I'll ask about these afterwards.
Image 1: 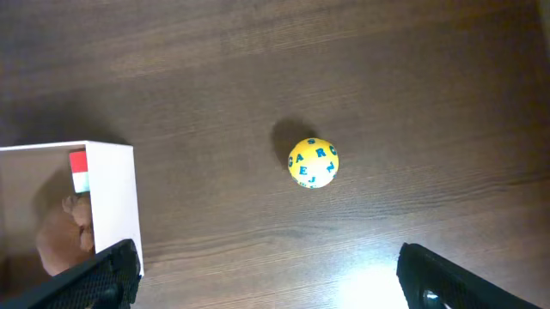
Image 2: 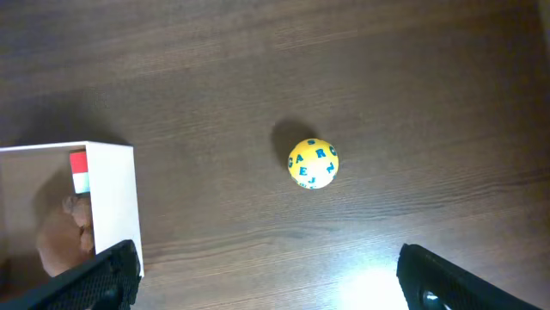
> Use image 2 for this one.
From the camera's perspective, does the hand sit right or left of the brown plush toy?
right
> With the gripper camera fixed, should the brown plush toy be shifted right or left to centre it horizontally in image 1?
right
